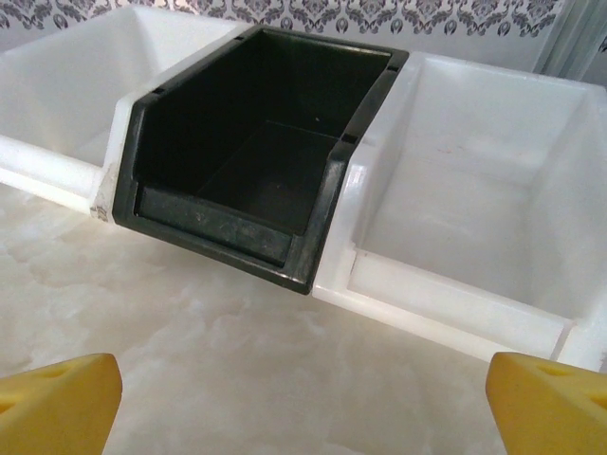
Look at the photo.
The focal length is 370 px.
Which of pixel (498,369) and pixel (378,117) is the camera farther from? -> Pixel (378,117).
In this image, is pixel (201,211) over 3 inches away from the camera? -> Yes.
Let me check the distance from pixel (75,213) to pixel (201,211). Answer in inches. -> Approx. 4.6 inches.
